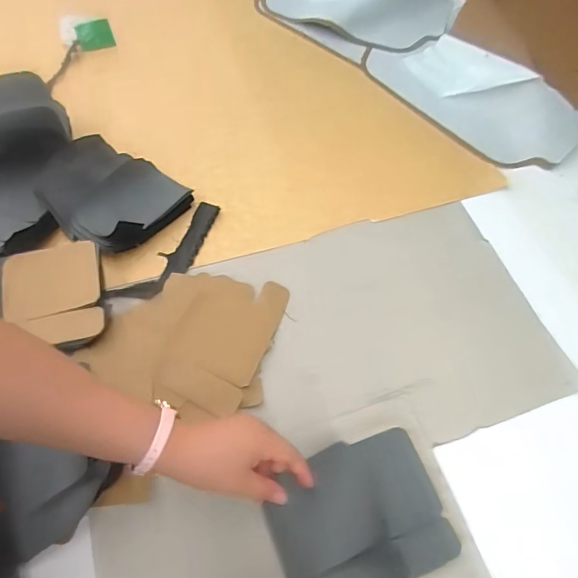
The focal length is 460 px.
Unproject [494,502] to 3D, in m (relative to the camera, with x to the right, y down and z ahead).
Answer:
(0.225, 0.233, 0.531)

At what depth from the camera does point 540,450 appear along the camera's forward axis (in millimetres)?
549

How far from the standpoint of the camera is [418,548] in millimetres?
485

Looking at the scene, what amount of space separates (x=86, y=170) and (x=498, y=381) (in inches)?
23.60

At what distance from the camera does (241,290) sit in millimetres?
592

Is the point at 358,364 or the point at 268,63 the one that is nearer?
the point at 358,364

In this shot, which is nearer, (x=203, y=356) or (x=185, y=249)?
(x=203, y=356)

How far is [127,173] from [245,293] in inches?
9.48

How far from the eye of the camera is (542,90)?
2.514ft

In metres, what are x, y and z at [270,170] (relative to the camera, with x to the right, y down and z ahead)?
(-0.028, -0.181, 0.698)

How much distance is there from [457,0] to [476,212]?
0.523m

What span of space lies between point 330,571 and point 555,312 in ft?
1.444

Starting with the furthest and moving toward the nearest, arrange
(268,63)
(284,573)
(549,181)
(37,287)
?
(268,63), (549,181), (37,287), (284,573)

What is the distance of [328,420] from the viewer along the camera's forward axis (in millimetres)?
535

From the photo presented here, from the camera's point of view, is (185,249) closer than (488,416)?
No

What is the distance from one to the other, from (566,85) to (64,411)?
0.907 m

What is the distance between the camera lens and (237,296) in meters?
0.586

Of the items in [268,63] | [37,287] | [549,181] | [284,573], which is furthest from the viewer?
[268,63]

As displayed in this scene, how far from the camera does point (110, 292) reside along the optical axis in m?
0.577

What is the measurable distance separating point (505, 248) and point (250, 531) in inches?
19.57

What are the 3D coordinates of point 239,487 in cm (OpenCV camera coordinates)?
(-4.4, 17.3, 41.3)

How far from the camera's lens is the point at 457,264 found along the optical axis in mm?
653

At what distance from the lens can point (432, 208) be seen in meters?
0.685
